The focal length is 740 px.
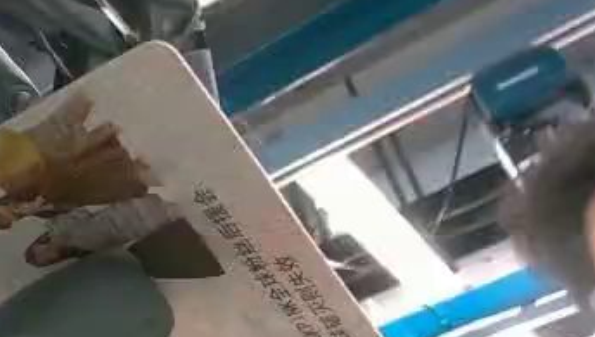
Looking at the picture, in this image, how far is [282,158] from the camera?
9.103 feet

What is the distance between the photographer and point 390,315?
14.701 ft

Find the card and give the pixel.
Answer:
[218, 284]

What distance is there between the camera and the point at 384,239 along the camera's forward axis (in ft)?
10.462

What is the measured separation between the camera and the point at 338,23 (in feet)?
8.113

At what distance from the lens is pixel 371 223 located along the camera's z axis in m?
3.077

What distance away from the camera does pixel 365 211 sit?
3.012 meters
